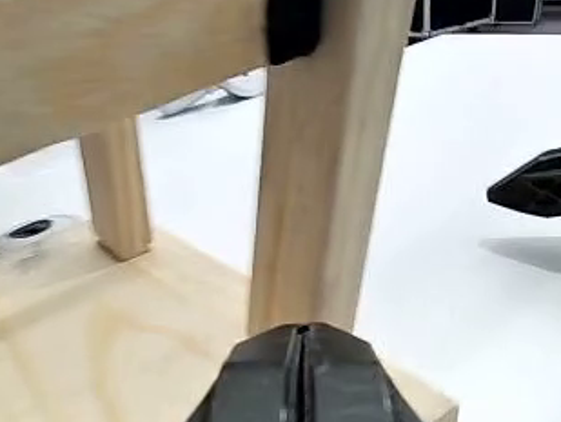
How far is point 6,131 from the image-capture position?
0.311 feet

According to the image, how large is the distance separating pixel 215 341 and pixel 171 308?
0.116 ft

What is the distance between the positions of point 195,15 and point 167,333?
147mm

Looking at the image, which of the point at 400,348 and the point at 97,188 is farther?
the point at 97,188

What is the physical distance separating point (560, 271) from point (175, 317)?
0.176 metres

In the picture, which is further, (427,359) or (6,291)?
(6,291)

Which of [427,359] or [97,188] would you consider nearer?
[427,359]

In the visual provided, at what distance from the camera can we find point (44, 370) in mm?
211

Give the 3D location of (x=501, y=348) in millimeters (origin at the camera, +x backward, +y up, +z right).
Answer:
(-205, -53, 86)

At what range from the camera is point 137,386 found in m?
0.194

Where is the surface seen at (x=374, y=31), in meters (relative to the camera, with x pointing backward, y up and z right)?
(-0.117, 0.035, 0.019)

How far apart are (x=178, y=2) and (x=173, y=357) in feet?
0.462

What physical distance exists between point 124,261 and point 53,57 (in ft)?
0.667

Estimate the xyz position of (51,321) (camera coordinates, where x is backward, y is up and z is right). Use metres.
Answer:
(-0.243, -0.049, -0.102)

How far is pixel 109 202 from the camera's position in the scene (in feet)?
0.924

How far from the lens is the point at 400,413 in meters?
0.065

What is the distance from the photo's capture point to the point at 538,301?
23.1 centimetres

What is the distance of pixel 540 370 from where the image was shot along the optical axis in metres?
0.191

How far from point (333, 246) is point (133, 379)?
10.8 centimetres

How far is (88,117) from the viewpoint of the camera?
0.334 feet

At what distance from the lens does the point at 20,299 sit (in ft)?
0.867
